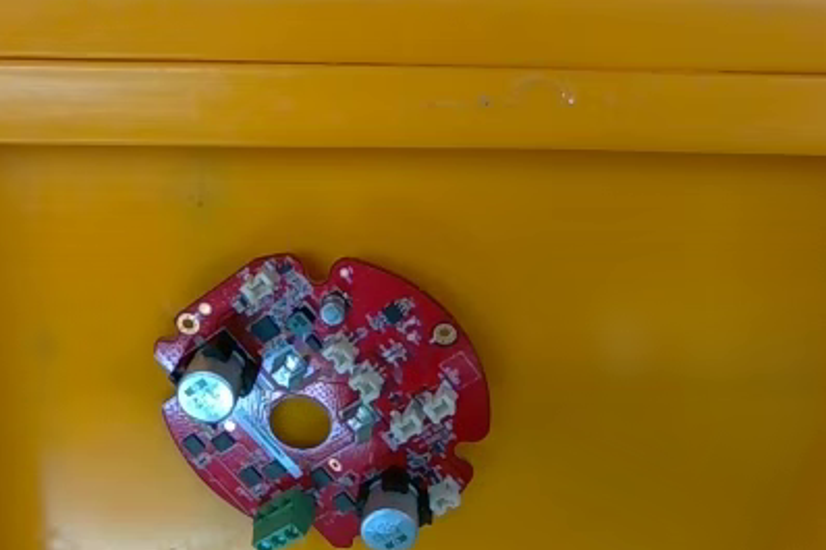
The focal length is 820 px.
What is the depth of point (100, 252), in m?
0.222
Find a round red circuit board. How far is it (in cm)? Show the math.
Pixel: (324, 399)
Edges: (227, 278), (428, 521)
Size in the image = sqrt((428 - 227)^2 + (521 - 278)^2) = 315 px
True size ≈ 9.0 cm
Depth = focal length * true size / size in the image = 820 * 9.0 / 315 = 23.4 cm
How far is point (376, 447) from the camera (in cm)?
23.0
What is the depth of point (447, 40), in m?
0.147
